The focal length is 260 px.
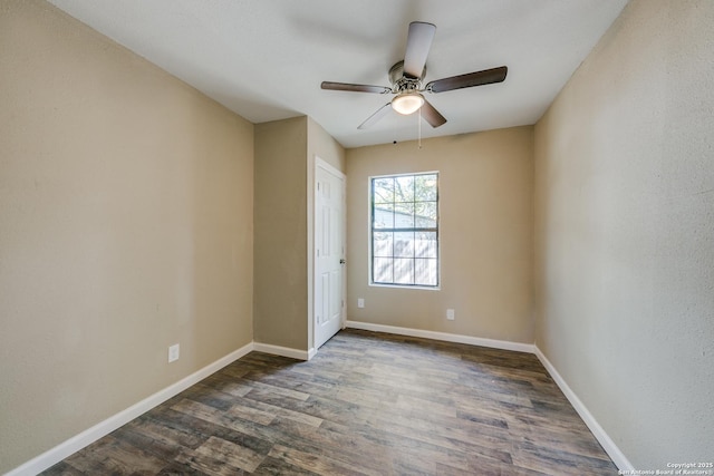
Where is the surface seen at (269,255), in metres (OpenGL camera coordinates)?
(-0.97, -0.20, -2.84)

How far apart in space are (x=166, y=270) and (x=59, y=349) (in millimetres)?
701

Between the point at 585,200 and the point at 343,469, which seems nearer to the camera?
the point at 343,469

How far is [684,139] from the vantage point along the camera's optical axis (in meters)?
1.07

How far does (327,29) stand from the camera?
1.59 meters

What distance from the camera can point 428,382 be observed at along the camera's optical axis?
7.38 feet

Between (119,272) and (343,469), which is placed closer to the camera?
(343,469)

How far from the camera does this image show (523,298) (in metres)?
2.91

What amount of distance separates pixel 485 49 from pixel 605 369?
7.23 feet

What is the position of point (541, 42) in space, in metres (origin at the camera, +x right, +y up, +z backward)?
(1.21, 1.28, -1.68)

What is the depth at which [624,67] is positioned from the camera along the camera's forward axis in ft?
4.68

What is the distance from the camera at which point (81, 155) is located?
154 centimetres

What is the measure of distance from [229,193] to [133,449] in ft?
6.61

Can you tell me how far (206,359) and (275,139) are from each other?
229 centimetres

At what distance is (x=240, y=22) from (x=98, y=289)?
1.87 metres

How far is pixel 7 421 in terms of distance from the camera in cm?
127

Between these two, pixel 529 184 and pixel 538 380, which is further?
pixel 529 184

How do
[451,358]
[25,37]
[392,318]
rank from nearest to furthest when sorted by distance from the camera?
[25,37], [451,358], [392,318]

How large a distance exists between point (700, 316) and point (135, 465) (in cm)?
278

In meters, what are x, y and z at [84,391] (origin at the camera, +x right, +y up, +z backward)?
(-1.65, -0.93, -1.55)

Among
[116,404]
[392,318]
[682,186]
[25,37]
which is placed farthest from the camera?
[392,318]

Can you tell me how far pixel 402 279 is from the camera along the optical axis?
3506 millimetres

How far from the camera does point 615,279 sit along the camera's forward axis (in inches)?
59.0
